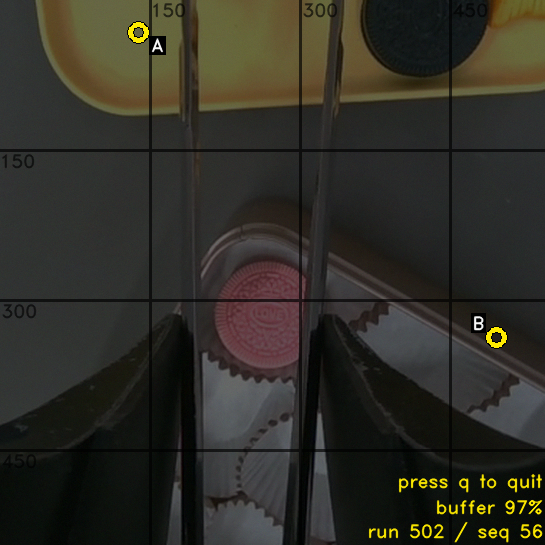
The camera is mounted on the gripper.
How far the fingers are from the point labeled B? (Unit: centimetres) Roughly 12 centimetres
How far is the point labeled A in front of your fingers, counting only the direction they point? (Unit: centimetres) Roughly 13 centimetres
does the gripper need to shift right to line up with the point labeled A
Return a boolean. False
